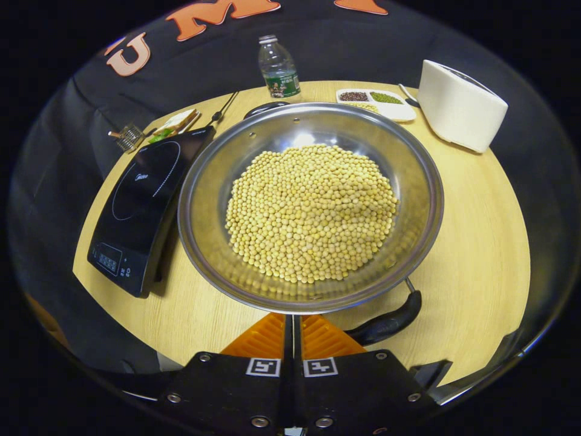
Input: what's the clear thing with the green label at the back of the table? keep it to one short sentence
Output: it's a plastic bottle.
Input: Checking: how far is the black induction cooktop seen at (141, 194) from my camera right now? [cm] Just the number.
Output: 25.4
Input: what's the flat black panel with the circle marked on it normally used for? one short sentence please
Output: it's used for heating pots and pans to cook food.
Input: Nearer to camera: the spot seen at (173, 124), or the spot at pixel (128, 206)?
Output: spot at pixel (128, 206)
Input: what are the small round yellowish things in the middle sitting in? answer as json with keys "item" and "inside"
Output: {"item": "yellowish beans", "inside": "metal pan"}
